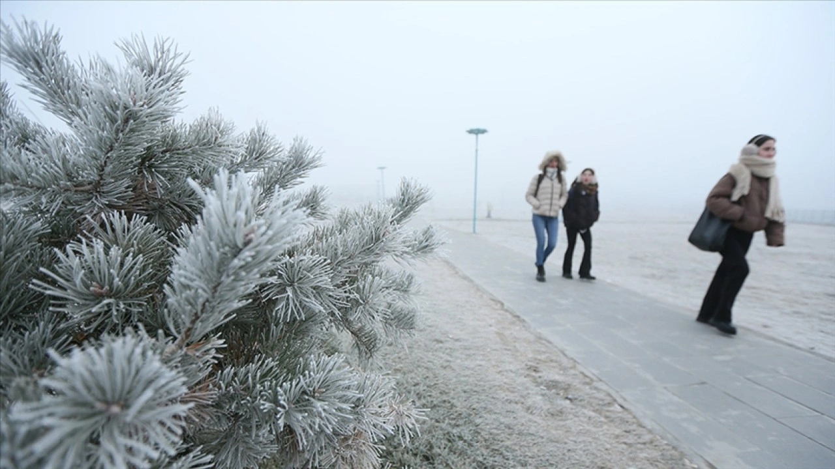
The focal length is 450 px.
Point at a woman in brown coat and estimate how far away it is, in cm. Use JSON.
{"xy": [747, 218], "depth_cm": 379.7}
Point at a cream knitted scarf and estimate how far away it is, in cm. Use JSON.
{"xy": [762, 172], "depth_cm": 376.1}
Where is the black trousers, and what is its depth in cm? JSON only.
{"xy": [727, 277], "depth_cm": 400.6}
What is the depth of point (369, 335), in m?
1.995
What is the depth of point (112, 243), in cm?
135.6
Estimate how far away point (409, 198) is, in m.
1.897
